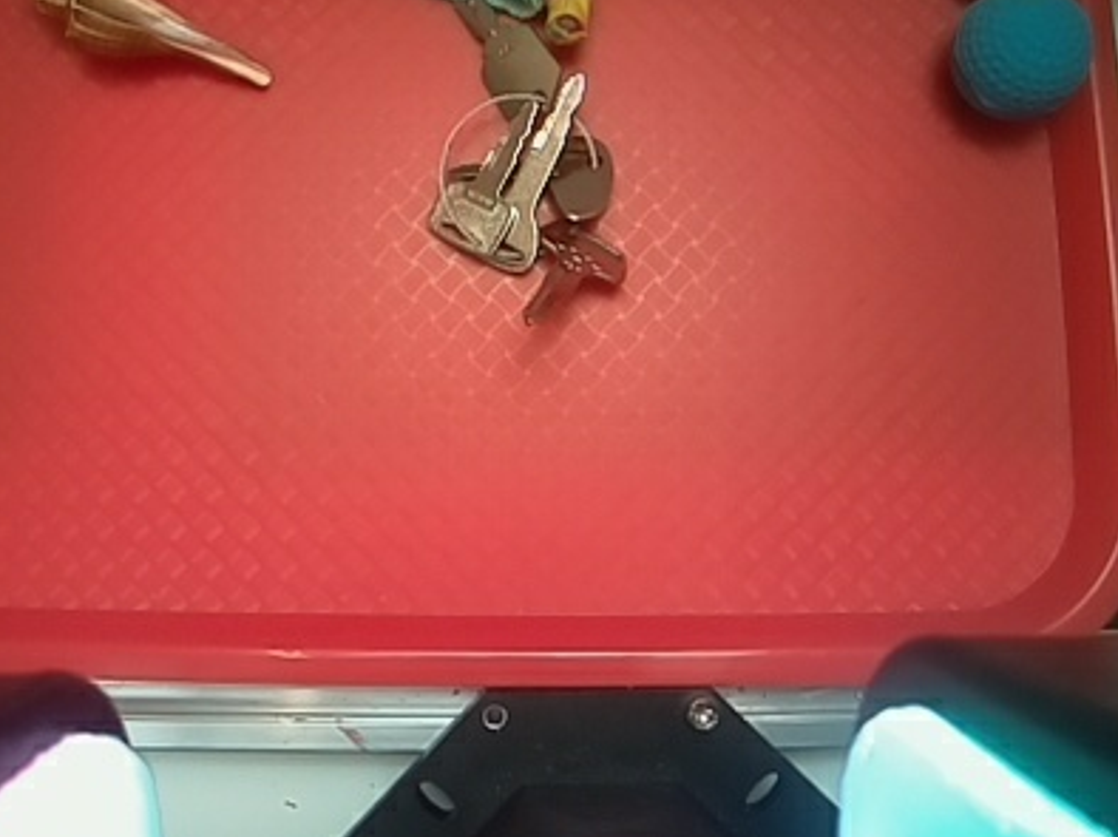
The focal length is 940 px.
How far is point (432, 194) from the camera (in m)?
0.293
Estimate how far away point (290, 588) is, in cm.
28.4
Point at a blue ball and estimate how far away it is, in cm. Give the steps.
Position in the image: (1025, 32)
Opposite edges: (954, 51), (1091, 51)
Size in the image = 1091 − 954 = 137 px
Actual size ≈ 3.8 cm
Distance from the camera = focal length × actual size ÷ size in the image = 940 × 3.8 ÷ 137 = 26.1 cm
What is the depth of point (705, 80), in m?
0.293
